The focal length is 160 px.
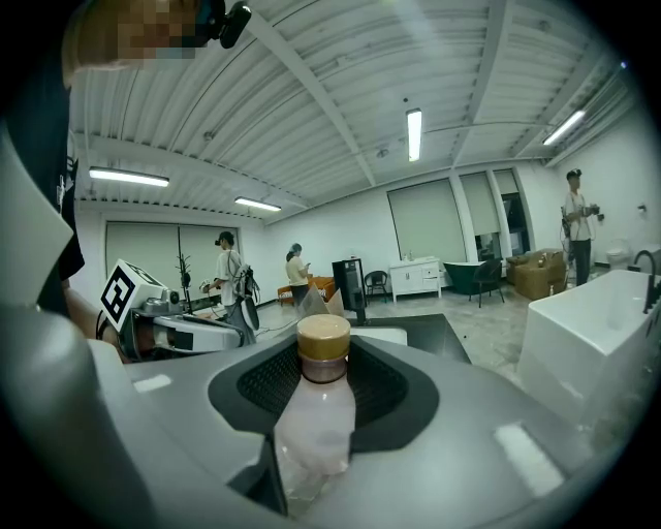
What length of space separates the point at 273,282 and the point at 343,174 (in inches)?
156.76

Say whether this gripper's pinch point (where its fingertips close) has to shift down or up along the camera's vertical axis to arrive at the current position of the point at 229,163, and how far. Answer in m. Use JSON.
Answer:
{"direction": "up", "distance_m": 1.608}

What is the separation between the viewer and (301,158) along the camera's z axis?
229.8cm

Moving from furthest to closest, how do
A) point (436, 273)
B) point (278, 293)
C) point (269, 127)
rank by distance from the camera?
point (278, 293)
point (436, 273)
point (269, 127)

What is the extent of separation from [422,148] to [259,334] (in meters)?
4.474

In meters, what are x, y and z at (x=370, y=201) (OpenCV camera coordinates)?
(0.999, -1.505, 3.640)

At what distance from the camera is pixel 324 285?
3.841 metres

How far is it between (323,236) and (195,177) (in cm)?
318.4

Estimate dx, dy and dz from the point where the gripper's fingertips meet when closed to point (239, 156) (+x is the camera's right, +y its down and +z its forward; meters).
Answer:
(-1.342, -1.639, 1.761)

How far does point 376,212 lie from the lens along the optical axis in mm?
3605

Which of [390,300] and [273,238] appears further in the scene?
[273,238]

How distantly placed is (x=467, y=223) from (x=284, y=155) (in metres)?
3.827

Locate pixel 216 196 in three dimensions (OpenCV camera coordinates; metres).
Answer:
(-2.472, -1.444, 2.819)

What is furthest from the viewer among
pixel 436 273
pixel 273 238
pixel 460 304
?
pixel 273 238

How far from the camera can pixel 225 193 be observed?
2.824 meters

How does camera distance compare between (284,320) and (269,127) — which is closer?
(269,127)

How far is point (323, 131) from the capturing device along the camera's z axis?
176.5 cm

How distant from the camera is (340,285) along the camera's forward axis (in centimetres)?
317.9

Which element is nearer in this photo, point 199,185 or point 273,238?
point 199,185

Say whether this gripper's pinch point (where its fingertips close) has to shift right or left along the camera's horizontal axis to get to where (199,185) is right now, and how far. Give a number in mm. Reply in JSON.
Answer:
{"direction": "left", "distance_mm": 2396}

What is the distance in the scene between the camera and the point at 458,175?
2.638 m

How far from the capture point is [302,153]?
2.168m

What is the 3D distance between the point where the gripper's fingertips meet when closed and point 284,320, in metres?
3.293

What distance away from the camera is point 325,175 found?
296.7cm

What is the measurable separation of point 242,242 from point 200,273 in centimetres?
148.9

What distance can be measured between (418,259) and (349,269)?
61.57 inches

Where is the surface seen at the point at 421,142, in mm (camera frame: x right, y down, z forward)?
(1591, -2090, 2064)
